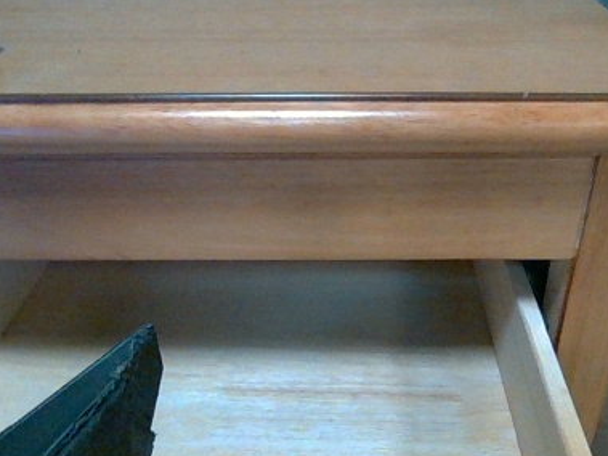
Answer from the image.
**Can you tell how far the table at 295,16 is from the camera? I need it in cm.**
39.0 centimeters

**Can you tell how far the spot at 584,220 is from the camera? I need it in cm.**
29.9 centimeters

**Can you tell how far the spot at 190,336 is from the camera? I need it in cm.**
45.1 centimeters

**Can you tell how far the spot at 377,171 is from the camera? I need it in cm.**
28.7 centimeters

